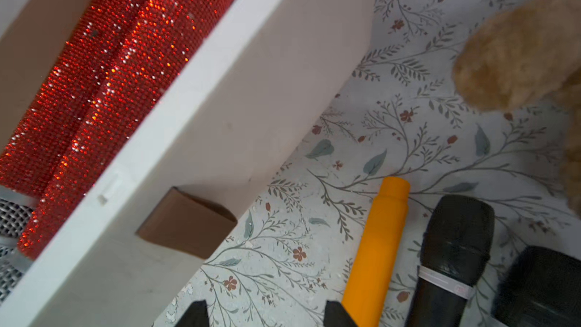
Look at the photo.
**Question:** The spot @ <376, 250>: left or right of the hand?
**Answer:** Right.

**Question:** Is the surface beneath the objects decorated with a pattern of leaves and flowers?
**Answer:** Yes, the surface is decorated with a pattern of leaves and flowers.

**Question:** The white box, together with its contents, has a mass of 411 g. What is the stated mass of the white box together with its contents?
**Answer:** 411 g

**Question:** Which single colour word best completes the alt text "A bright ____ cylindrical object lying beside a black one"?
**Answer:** Orange

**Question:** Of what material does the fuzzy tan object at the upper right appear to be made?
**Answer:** It appears to be made of soft plush fabric.

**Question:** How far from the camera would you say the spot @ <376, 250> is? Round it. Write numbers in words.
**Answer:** Twenty-two centimetres.

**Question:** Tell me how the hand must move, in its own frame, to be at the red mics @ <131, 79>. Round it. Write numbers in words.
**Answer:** Left seven centimetres, up seven centimetres, forward seven centimetres.

